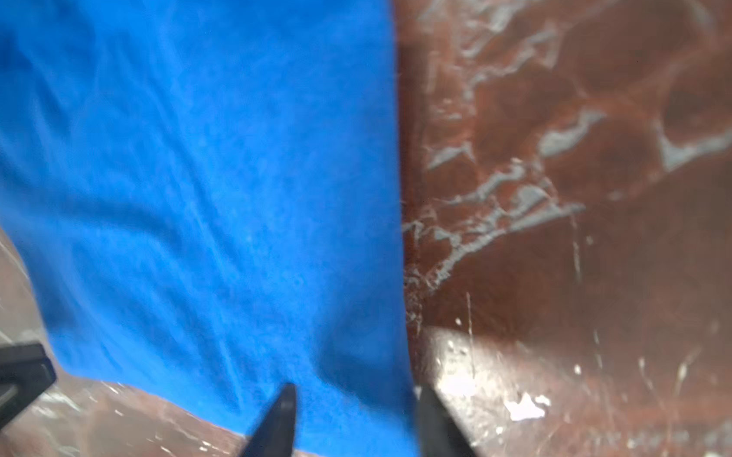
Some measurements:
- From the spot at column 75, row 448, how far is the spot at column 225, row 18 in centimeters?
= 36.4
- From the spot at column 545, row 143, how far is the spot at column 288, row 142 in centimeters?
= 8.7
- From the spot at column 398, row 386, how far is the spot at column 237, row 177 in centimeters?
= 9.8
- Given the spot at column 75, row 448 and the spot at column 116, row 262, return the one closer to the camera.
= spot at column 116, row 262
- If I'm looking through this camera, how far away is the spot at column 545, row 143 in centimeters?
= 9.7
